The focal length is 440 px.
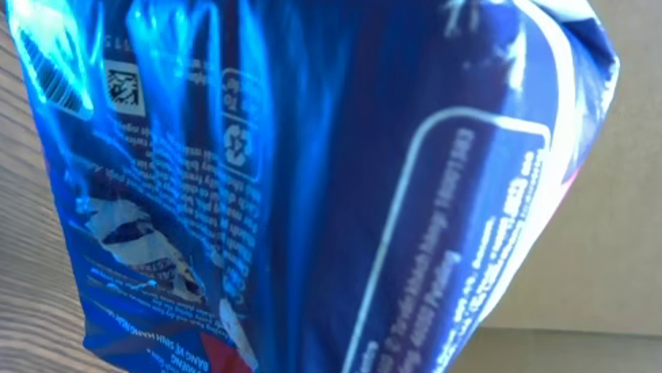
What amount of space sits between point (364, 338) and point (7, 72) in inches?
9.94

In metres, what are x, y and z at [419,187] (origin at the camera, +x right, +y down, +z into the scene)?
(0.012, 0.000, 0.061)

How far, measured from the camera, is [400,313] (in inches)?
2.61

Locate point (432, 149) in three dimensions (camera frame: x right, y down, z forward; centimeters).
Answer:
(1.4, -0.5, 5.9)

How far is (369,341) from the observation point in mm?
69

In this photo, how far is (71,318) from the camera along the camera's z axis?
255 mm

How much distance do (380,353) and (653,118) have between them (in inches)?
11.98

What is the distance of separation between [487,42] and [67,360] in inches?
11.15

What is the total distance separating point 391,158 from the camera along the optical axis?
0.061 meters

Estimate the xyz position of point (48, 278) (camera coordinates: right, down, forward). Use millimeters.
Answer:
(-154, 50, 244)

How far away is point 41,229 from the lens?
0.796ft

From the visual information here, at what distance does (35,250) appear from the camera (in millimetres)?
239

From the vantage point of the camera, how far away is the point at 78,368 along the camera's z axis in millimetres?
257

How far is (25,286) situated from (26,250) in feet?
0.062

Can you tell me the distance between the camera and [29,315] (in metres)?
0.235

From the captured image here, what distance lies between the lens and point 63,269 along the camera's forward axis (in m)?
0.252
